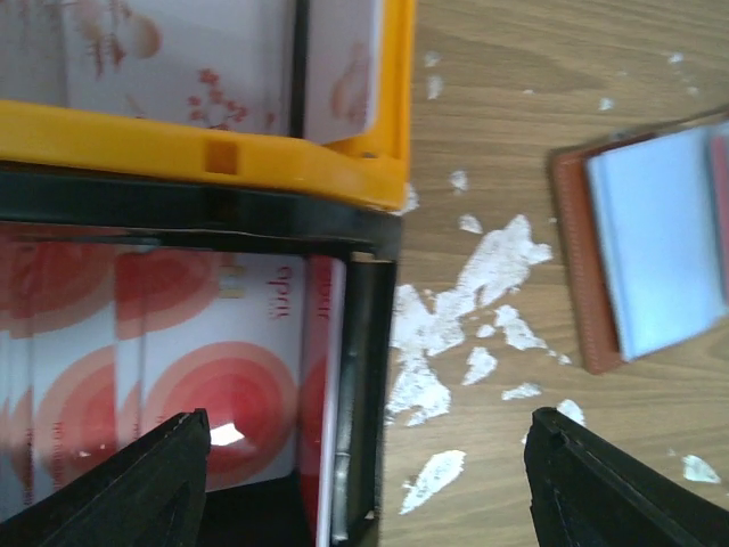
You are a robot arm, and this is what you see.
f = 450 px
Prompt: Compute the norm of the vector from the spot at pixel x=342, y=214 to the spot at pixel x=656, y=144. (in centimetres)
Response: Roughly 16.6 cm

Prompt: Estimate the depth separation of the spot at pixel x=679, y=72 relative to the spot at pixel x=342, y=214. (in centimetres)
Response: Roughly 9.7 cm

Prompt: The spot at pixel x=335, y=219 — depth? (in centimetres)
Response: Roughly 11.2 cm

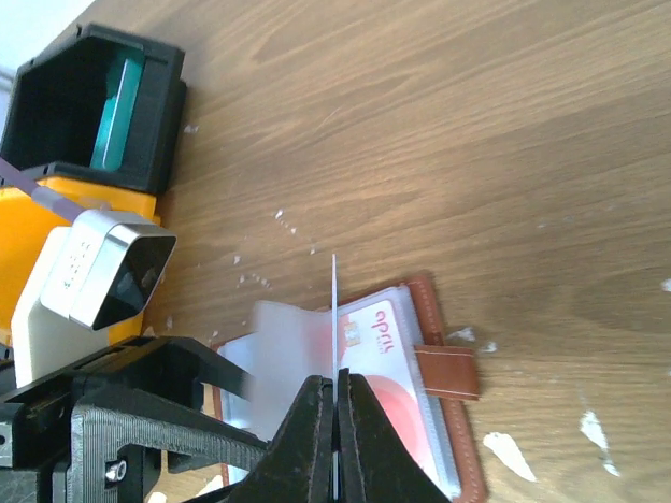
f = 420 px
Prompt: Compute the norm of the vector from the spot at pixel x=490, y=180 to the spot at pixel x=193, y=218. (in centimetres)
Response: Roughly 22.3 cm

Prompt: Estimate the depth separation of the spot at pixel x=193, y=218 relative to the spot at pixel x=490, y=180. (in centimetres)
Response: Roughly 12.6 cm

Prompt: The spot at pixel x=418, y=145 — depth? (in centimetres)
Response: Roughly 22.5 cm

